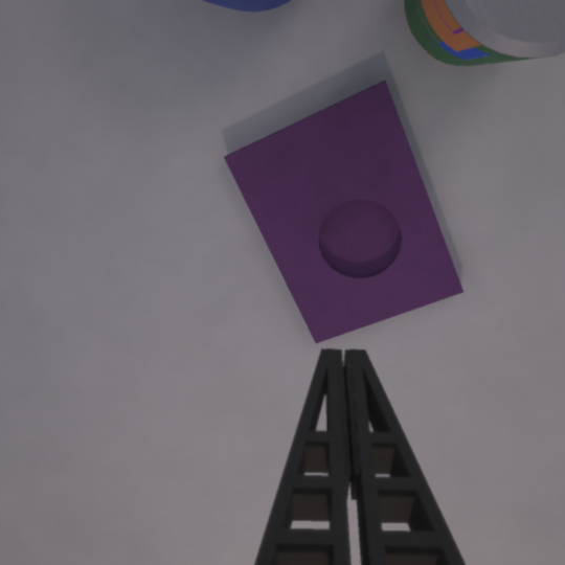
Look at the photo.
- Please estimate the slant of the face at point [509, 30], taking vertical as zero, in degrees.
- 89 degrees
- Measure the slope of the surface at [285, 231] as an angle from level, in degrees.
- 0 degrees
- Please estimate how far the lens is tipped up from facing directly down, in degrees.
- 24 degrees
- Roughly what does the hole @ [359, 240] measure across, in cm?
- 5cm
